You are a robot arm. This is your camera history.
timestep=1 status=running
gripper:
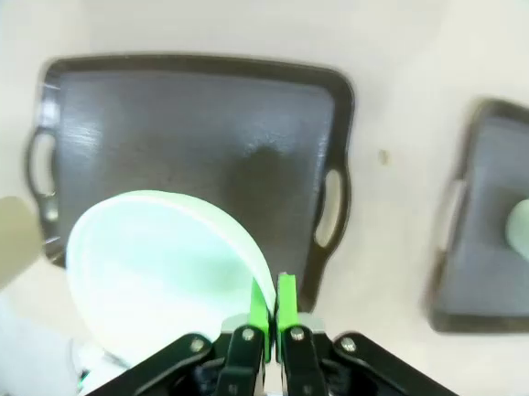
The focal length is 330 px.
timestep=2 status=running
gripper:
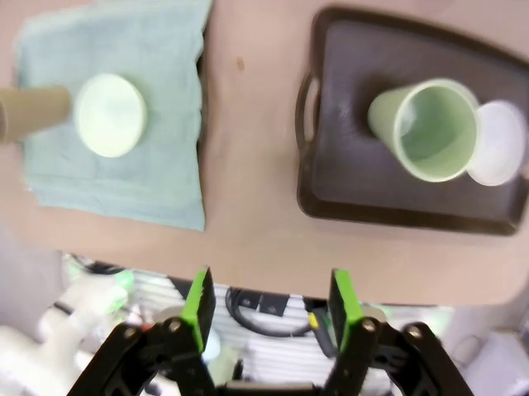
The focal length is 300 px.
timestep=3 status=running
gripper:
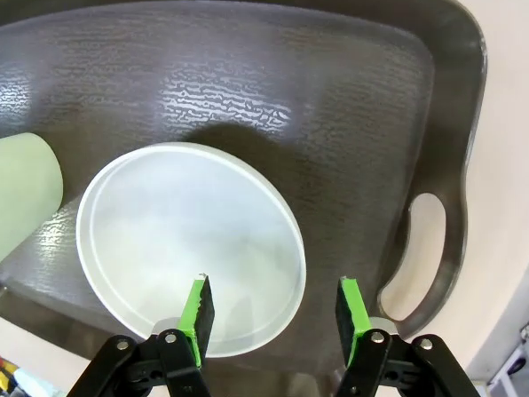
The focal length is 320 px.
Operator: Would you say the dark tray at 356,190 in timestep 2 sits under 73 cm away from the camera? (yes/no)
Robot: Yes
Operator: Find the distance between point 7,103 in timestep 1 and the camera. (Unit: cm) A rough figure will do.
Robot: Roughly 40 cm
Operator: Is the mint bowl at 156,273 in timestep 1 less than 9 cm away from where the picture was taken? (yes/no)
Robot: No
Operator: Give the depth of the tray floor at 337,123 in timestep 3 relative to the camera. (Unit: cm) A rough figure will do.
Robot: Roughly 16 cm
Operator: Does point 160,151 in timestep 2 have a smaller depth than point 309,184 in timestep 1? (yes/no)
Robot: No
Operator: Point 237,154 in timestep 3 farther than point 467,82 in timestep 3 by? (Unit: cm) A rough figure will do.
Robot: Roughly 4 cm
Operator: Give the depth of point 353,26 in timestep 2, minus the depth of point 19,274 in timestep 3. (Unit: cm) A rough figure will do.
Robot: 9 cm
